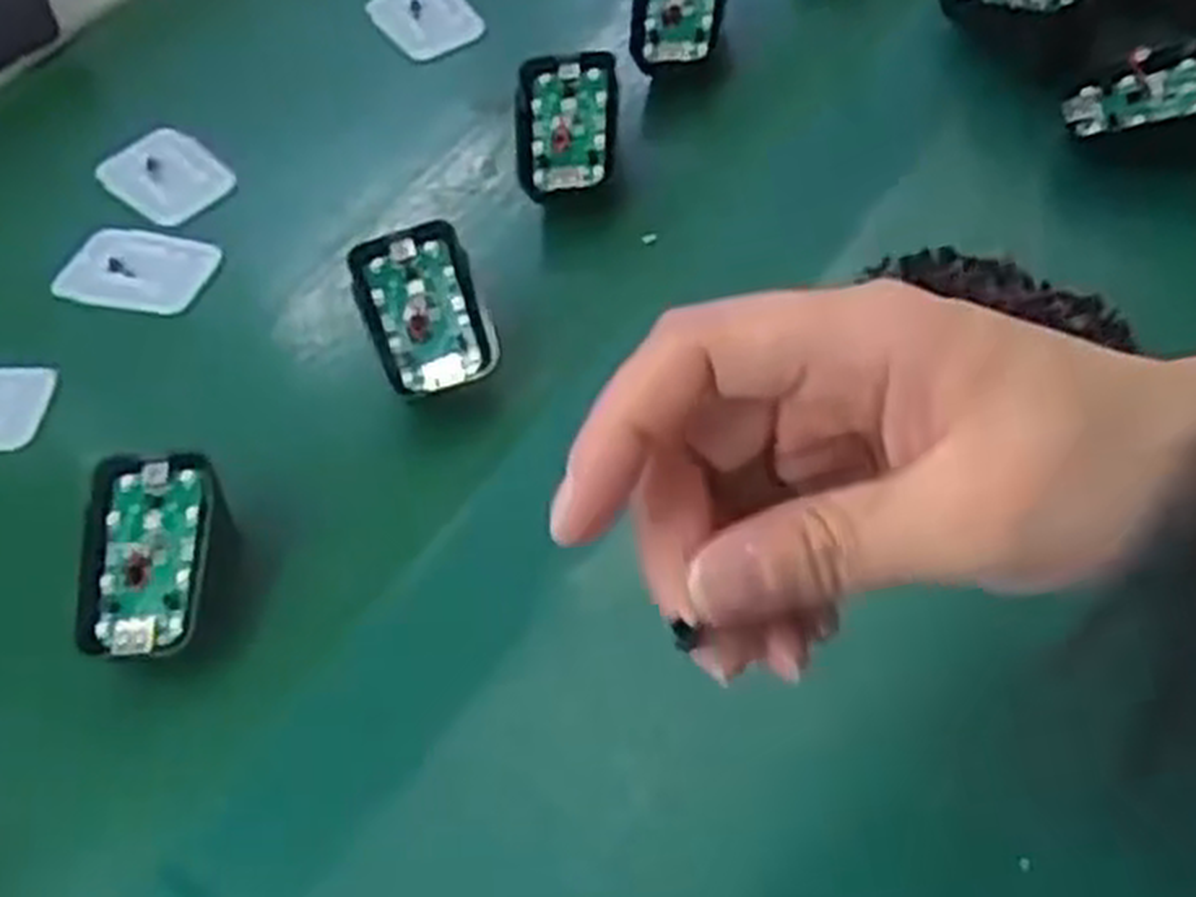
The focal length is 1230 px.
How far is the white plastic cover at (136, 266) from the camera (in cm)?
53.7
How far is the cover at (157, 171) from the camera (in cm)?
57.8
